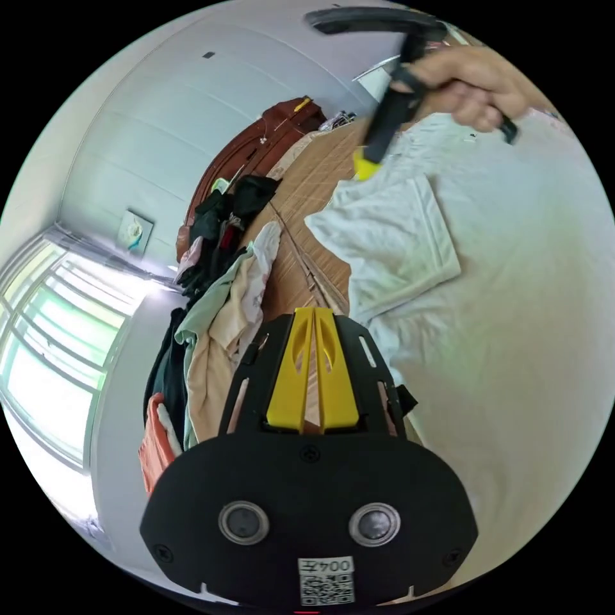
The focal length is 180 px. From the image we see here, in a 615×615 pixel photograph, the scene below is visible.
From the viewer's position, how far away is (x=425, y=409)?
0.133 meters

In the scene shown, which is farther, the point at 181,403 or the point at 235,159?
the point at 235,159

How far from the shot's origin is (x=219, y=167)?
4.711ft

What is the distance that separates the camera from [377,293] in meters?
0.224

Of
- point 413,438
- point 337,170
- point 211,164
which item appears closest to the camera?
point 413,438

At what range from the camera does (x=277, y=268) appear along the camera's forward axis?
530 millimetres

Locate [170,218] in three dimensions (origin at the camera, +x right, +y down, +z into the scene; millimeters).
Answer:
(-1775, -1199, 1673)

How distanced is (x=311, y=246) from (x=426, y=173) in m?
0.310

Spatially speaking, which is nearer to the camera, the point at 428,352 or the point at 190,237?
the point at 428,352

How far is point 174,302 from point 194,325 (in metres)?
2.307

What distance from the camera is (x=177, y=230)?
1819 mm

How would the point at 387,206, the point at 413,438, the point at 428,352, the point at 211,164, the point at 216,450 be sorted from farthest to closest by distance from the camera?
the point at 211,164 → the point at 387,206 → the point at 428,352 → the point at 413,438 → the point at 216,450

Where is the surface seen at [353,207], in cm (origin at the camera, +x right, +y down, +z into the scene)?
(9.3, -23.1, 34.8)

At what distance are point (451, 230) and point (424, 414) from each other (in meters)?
0.224

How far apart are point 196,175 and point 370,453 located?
2.565 m

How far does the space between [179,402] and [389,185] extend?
67.6 centimetres

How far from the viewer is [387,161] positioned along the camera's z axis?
13.00 inches

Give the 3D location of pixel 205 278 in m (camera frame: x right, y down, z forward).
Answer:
(-0.696, -0.233, 1.068)

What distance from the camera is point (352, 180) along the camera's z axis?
0.407m

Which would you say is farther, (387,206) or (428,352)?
(387,206)

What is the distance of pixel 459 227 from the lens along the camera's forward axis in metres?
0.175

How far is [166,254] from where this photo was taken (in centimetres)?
196.2

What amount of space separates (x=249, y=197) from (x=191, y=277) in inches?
31.60
